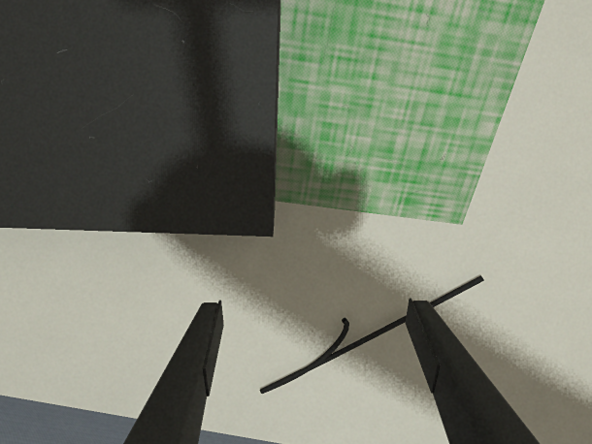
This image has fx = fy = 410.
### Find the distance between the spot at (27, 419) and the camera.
Roughly 54.8 cm.

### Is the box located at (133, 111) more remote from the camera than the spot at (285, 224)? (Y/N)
N.

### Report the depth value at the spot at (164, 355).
Roughly 31.3 cm.

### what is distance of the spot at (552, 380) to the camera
Roughly 33.4 cm.

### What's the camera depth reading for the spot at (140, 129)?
Roughly 19.6 cm.

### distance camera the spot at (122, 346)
Roughly 30.8 cm.

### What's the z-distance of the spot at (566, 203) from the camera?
Roughly 26.3 cm.

